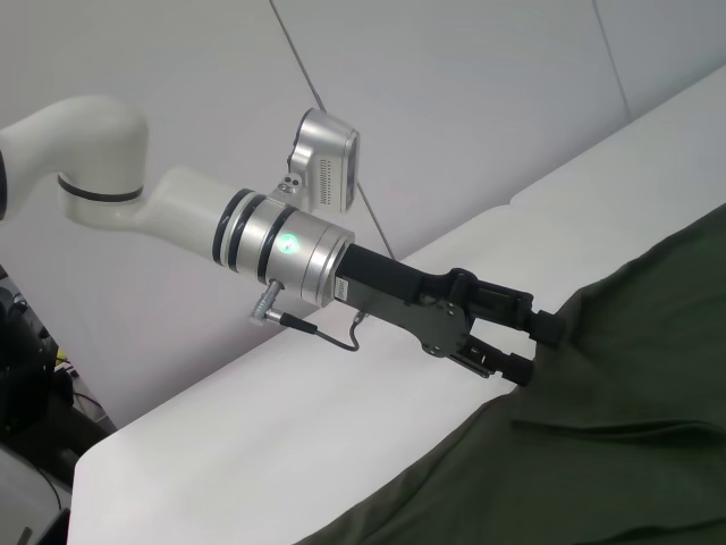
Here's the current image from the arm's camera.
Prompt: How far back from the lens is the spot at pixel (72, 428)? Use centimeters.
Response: 149.7 cm.

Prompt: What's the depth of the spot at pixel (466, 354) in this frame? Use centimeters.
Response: 50.6 cm.

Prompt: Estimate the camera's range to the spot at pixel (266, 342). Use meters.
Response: 0.839 m.

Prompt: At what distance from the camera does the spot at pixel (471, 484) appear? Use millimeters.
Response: 441 mm.

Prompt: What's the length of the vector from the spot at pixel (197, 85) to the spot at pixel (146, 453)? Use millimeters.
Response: 401 mm.

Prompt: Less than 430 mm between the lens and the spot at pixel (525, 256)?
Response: No.

